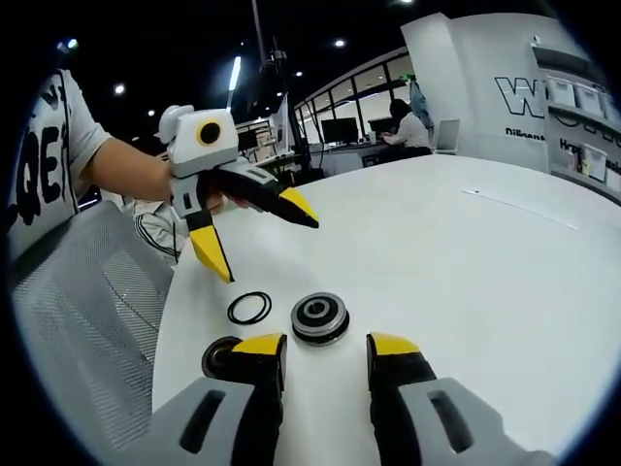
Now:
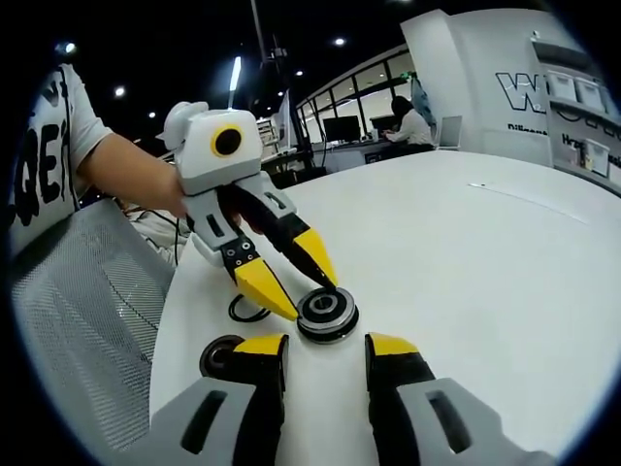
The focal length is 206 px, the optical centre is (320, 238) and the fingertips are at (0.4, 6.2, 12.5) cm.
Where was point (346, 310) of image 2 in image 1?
[338, 314]
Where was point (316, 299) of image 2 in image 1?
[310, 304]
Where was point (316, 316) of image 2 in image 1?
[310, 320]
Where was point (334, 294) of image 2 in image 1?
[326, 300]
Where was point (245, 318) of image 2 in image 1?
[244, 321]
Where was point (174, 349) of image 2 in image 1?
[175, 350]
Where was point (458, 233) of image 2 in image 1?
[450, 241]
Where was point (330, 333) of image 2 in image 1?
[323, 336]
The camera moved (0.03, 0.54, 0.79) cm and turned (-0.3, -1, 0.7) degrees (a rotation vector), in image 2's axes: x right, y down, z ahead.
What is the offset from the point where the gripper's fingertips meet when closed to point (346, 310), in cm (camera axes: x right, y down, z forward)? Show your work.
Match in image 1: (338, 314)
Lens distortion: small
Without the rotation = (338, 314) rotated by (0.3, 1, -0.7) degrees = (343, 313)
Disparity in x = 343 − 346 = -3 px, too small to triangulate
Depth by eye ≈ 13.1 cm
Right of the camera ≈ 1.7 cm
Down from the camera ≈ 4.8 cm
From the fingertips = (right, down, depth) − fingertips = (1.7, 4.8, 13.1) − (0.4, 6.2, 12.5) = (1.3, -1.4, 0.6) cm
Between the fingers? maybe
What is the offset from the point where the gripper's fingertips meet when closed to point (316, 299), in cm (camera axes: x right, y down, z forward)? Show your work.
Match in image 1: (310, 304)
Lens distortion: small
Without the rotation = (310, 304) rotated by (0.3, 1, -0.7) degrees = (314, 303)
Disparity in y = 303 − 299 = 4 px, too small to triangulate
Depth by eye ≈ 14.4 cm
Right of the camera = (x − centre x) × depth ÷ focal length = (316 − 320) × 14.4 ÷ 206 = -0.3 cm
Down from the camera = (y − centre y) × depth ÷ focal length = (299 − 238) × 14.4 ÷ 206 = 4.3 cm
From the fingertips = (right, down, depth) − fingertips = (-0.3, 4.3, 14.4) − (0.4, 6.2, 12.5) = (-0.7, -1.9, 1.9) cm
Between the fingers? no
